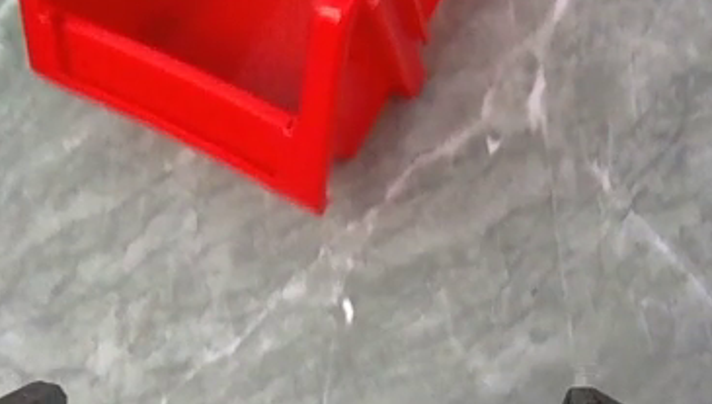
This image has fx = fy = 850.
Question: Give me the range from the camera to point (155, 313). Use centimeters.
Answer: 29.1 centimeters

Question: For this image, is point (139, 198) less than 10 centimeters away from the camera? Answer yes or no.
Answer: no

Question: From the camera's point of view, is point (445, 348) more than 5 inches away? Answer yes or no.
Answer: yes

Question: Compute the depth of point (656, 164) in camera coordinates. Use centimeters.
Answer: 26.8 centimeters

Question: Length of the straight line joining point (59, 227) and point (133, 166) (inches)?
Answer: 1.4 inches

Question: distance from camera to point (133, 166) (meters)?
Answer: 0.311 meters

